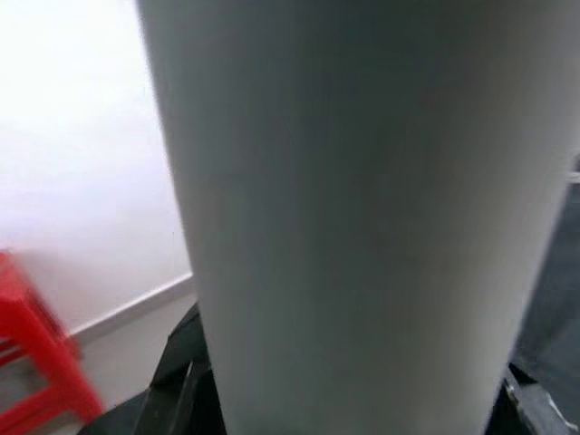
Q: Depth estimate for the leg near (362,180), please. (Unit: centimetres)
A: 4.2 centimetres
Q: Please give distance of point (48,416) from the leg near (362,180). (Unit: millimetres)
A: 1192 millimetres
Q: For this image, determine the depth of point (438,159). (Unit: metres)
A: 0.041 metres
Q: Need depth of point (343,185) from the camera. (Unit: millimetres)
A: 42 millimetres
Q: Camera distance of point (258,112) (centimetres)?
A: 4.0 centimetres
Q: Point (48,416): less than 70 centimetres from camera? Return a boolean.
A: False
